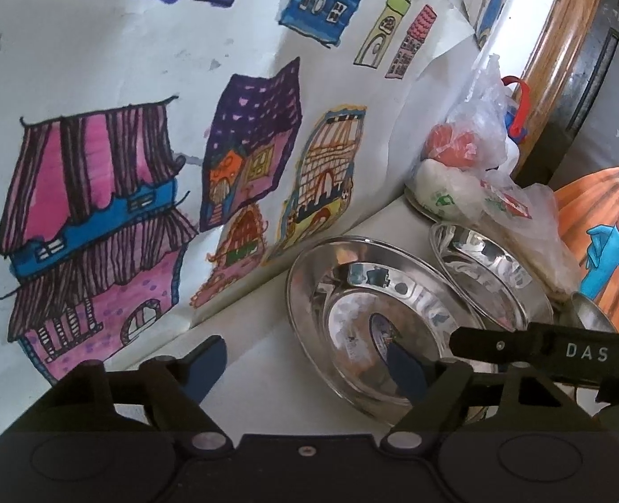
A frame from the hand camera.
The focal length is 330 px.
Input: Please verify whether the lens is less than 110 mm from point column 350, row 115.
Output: No
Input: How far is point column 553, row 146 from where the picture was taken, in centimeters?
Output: 60.6 cm
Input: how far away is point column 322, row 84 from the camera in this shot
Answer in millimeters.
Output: 143 mm
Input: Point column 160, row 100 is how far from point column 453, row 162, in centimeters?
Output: 39.1 cm
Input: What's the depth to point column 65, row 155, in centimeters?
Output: 6.4 cm
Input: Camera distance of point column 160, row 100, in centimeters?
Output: 7.9 cm
